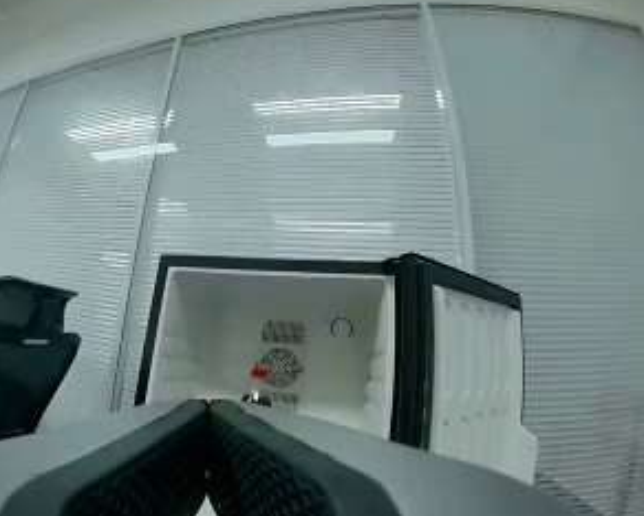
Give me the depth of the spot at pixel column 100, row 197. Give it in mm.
It's roughly 1143 millimeters from the lens.
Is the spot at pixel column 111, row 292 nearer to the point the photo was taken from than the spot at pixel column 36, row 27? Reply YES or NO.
YES.
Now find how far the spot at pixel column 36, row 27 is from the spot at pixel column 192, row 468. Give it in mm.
I get 2951 millimeters.
